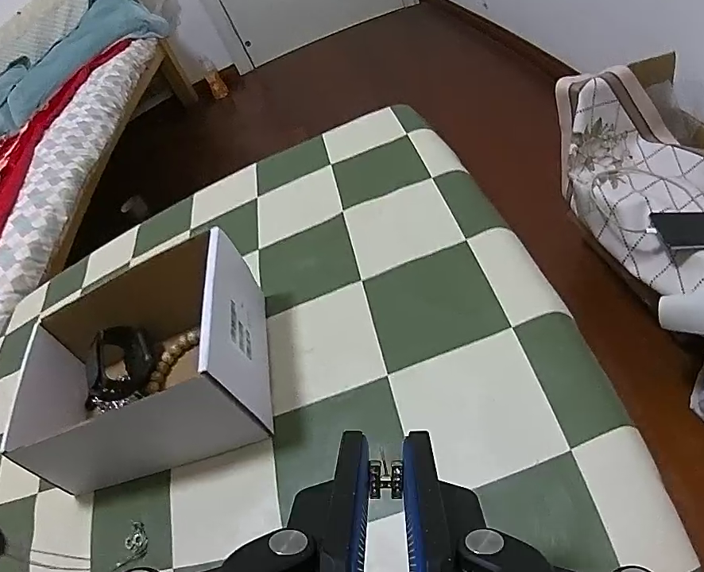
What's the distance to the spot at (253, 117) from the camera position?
Its depth is about 179.4 cm.
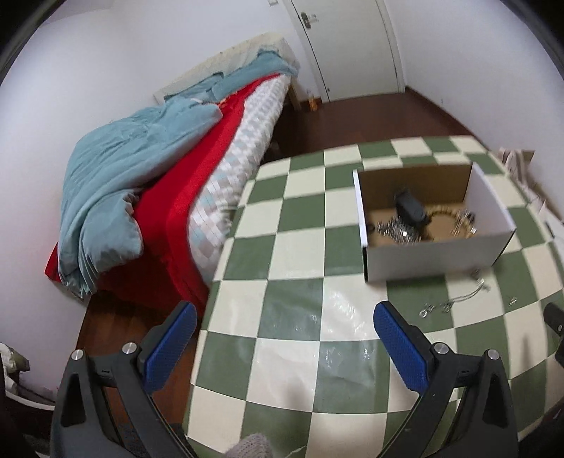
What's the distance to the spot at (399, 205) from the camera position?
Its depth is about 24.1 cm.
